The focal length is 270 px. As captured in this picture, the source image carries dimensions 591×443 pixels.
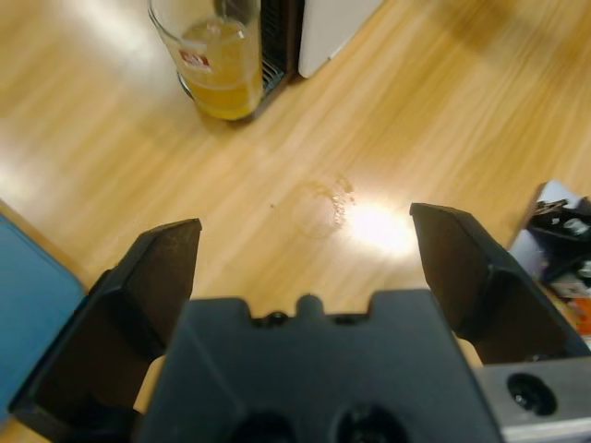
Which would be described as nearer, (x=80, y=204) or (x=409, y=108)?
(x=80, y=204)

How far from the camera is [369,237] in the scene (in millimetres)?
275

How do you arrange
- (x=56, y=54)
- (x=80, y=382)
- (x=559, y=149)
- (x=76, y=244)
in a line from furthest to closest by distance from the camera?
(x=559, y=149) → (x=56, y=54) → (x=76, y=244) → (x=80, y=382)

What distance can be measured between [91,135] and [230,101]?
14.5cm

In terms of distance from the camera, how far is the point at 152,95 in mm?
272

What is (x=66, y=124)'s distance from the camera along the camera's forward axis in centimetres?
25.8

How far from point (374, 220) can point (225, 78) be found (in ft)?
0.59

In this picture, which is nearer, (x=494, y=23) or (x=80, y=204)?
(x=80, y=204)

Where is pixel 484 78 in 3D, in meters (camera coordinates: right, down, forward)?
(0.214, -0.188, 0.318)

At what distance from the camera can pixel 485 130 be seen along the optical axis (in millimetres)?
307

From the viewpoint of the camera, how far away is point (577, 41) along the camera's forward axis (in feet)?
1.14

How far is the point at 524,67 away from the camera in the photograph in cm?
32.7

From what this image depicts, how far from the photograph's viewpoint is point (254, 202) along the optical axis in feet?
0.88

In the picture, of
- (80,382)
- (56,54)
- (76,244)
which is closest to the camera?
(80,382)

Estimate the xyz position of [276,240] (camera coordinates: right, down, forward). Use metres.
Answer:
(-0.024, 0.001, 0.265)

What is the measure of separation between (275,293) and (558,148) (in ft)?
1.20

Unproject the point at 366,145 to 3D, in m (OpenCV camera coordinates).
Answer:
(0.068, -0.099, 0.289)

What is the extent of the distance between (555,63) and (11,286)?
0.64 meters

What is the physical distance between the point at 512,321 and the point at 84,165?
1.084 feet

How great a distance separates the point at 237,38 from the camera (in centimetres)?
17.5

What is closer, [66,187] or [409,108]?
[66,187]

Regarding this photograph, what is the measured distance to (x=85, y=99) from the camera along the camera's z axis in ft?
0.86

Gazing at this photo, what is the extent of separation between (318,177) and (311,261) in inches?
3.37
